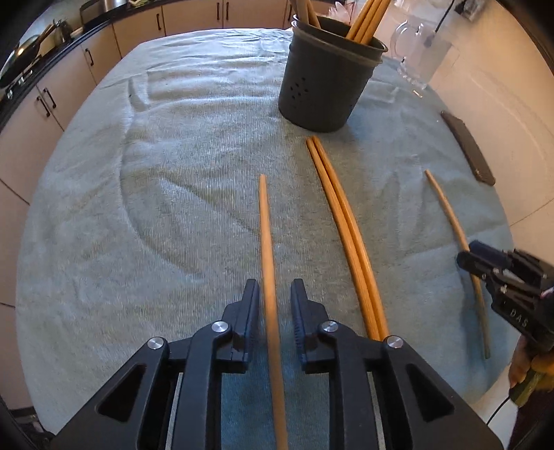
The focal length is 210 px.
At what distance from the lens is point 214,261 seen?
5.15 inches

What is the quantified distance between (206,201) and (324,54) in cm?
13.9

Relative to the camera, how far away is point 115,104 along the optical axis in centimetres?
17.7

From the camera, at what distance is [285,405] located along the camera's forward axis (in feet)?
0.328

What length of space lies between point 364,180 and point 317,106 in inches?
2.99

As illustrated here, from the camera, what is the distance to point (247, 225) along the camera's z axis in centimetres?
14.2

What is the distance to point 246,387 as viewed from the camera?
0.338 feet

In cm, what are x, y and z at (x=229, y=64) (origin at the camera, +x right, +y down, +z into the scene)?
(-6.4, -22.9, 22.3)

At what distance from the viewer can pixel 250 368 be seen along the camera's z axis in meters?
0.108

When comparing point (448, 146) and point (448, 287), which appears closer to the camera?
point (448, 287)

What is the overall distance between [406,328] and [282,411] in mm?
107

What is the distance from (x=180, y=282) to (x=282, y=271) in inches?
2.60

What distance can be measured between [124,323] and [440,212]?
29.4cm

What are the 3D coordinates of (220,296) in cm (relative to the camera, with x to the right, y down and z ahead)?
(-3.4, 4.0, 12.3)

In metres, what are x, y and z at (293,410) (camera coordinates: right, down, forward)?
(0.011, 0.113, 0.099)

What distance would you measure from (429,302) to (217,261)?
17.1 cm

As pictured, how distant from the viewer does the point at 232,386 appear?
10.2 cm

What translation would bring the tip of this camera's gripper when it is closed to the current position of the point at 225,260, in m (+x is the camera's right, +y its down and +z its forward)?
(-0.031, -0.016, 0.001)

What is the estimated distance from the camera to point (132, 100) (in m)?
0.180

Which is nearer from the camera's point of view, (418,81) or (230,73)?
(230,73)

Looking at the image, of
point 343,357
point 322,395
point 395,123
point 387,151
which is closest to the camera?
point 343,357

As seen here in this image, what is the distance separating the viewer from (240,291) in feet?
0.414

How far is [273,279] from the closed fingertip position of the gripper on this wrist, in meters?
0.004

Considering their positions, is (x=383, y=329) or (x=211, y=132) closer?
(x=383, y=329)

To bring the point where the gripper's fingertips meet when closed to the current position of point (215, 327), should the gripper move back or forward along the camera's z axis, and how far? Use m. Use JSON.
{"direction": "back", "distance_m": 0.054}

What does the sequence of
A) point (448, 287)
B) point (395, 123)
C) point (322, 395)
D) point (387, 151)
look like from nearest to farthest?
point (322, 395) → point (448, 287) → point (387, 151) → point (395, 123)

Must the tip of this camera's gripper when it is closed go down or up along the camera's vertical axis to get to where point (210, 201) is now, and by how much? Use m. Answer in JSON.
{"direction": "up", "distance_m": 0.056}
